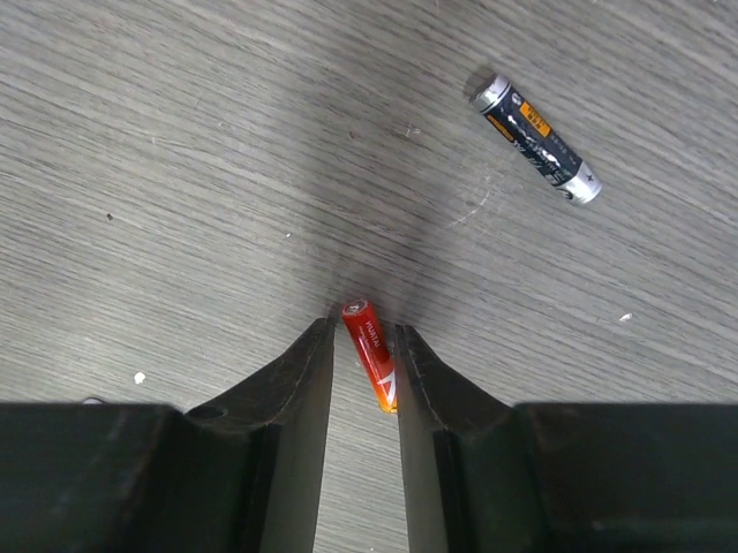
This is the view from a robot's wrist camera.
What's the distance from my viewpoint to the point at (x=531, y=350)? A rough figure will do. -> 16 centimetres
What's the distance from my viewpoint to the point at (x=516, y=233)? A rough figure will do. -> 14 centimetres
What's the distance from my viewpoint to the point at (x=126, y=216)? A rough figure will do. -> 14 centimetres
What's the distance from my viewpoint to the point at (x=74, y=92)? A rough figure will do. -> 12 centimetres
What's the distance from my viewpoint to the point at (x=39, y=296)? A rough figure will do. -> 15 centimetres
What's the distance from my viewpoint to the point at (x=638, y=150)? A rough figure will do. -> 12 centimetres
